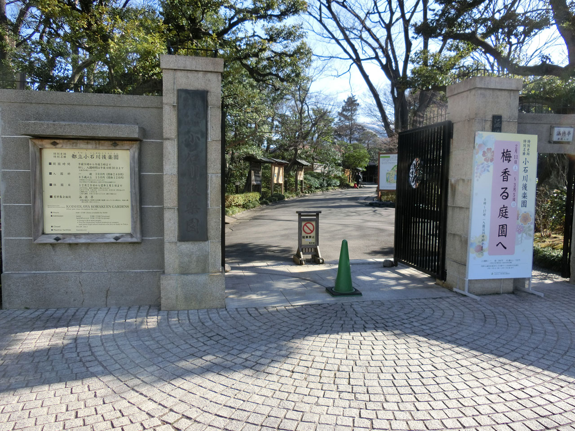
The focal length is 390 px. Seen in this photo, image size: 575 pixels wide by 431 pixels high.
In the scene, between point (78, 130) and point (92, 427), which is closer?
point (92, 427)

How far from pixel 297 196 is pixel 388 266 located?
24.9m

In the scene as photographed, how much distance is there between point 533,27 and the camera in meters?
10.1

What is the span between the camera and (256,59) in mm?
13812

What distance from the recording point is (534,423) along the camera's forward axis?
2.90 metres

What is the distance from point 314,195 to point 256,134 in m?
17.4

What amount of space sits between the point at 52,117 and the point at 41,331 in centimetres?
271

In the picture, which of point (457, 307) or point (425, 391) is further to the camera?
point (457, 307)

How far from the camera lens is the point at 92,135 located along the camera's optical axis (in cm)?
504

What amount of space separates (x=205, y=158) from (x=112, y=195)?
4.52ft

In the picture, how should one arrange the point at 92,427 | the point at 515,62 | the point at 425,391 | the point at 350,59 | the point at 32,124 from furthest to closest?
the point at 350,59, the point at 515,62, the point at 32,124, the point at 425,391, the point at 92,427

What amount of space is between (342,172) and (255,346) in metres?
38.6

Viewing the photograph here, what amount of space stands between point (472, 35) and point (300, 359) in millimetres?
10951

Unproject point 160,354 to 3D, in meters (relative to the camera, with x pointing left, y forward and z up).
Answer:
(1.29, 3.97, -1.41)

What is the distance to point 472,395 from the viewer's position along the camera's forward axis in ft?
10.7

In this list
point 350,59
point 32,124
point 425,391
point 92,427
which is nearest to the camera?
point 92,427

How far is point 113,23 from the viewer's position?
30.9ft

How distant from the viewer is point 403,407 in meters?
3.08

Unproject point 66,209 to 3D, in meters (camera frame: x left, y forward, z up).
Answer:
(2.96, 5.23, 0.08)

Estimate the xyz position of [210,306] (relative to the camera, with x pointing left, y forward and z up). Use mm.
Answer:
(1045, 5305, -1234)

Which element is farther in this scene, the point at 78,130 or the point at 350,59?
the point at 350,59

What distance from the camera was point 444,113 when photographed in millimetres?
6766

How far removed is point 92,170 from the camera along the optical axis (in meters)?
5.23
